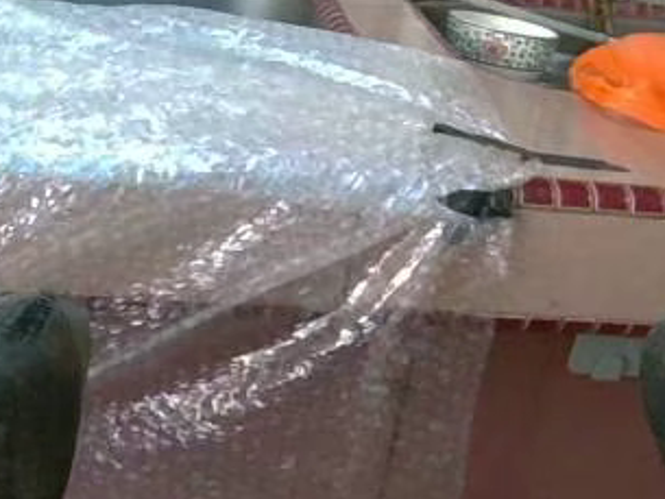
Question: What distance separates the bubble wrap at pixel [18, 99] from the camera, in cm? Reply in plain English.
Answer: In camera coordinates, the bubble wrap at pixel [18, 99] has a depth of 38.6 cm.

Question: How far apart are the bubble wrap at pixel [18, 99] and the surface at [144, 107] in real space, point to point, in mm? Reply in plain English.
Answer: The estimated distance from the surface at [144, 107] to the bubble wrap at pixel [18, 99] is 56 mm.

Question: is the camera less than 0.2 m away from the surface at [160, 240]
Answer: no

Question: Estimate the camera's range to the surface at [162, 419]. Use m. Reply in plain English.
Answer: The surface at [162, 419] sits 0.448 m from the camera.

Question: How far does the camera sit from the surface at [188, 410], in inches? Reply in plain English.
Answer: From the viewpoint of this photo, the surface at [188, 410] is 17.6 in away.

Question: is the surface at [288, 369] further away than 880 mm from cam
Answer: no

